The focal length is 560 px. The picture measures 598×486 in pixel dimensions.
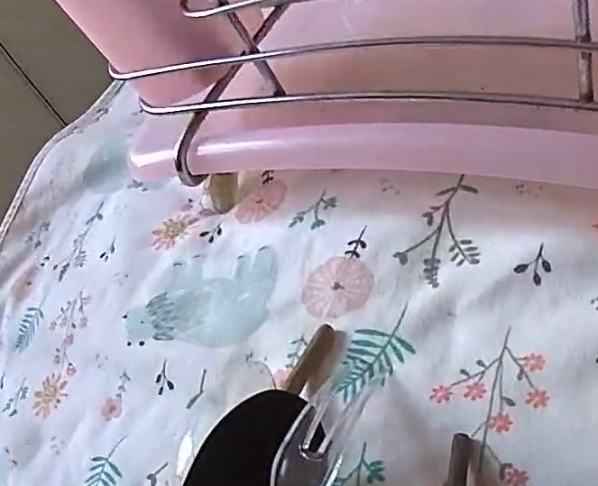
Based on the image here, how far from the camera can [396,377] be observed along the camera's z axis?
0.140 m

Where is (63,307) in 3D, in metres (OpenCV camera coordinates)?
(-0.106, 0.022, 0.233)

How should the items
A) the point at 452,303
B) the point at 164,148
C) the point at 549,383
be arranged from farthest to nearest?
the point at 164,148, the point at 452,303, the point at 549,383

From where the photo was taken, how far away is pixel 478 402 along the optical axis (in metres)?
0.125

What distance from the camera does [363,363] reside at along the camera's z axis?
14.7 cm

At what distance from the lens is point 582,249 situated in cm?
13.7

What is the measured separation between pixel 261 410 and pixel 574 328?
0.266ft

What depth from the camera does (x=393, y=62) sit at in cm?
16.0

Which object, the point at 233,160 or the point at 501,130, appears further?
the point at 233,160

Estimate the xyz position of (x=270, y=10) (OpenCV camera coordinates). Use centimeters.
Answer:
(-1.8, -9.9, 22.4)

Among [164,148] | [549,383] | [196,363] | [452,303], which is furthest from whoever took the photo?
[164,148]

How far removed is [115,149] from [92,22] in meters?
0.107

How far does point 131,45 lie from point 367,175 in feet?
0.327

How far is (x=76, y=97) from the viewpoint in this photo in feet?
3.285

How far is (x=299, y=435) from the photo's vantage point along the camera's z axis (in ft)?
0.423

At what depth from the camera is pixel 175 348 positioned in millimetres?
186

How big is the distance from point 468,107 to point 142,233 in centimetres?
14.9

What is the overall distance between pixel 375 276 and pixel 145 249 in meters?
0.109

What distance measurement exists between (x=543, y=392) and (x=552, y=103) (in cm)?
7.1

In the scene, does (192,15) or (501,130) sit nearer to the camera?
(501,130)

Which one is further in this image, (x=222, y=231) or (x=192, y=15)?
(x=222, y=231)

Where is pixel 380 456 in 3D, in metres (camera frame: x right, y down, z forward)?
(0.019, 0.053, 0.130)

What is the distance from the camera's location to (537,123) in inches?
5.06
